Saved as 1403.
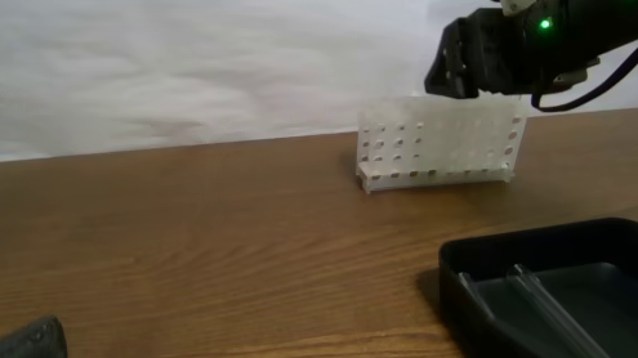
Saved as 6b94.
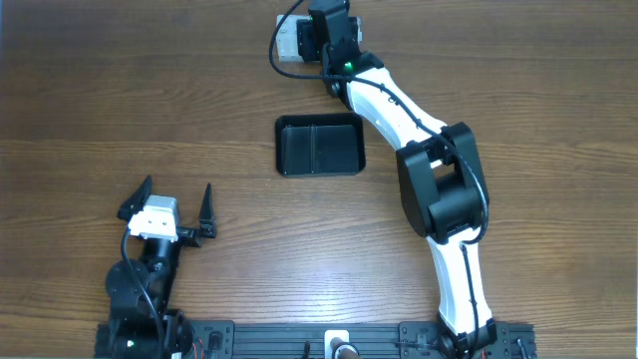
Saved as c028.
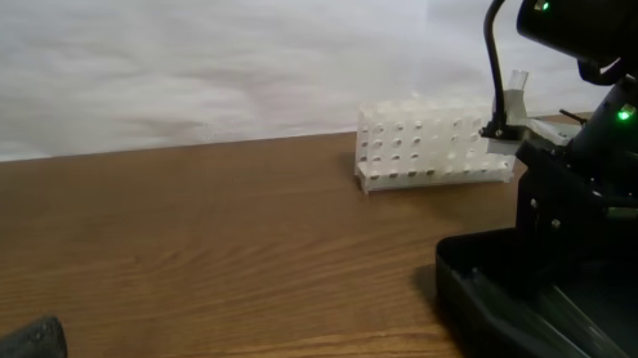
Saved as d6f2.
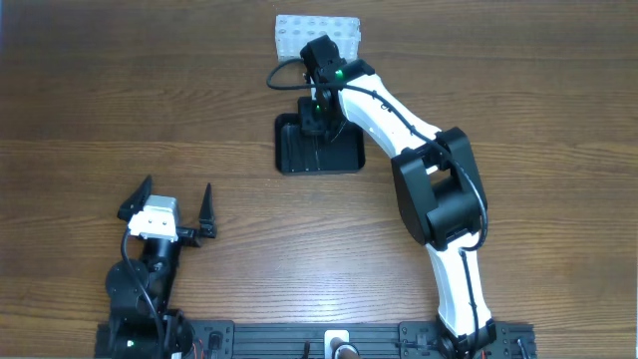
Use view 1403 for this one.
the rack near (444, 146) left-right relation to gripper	right
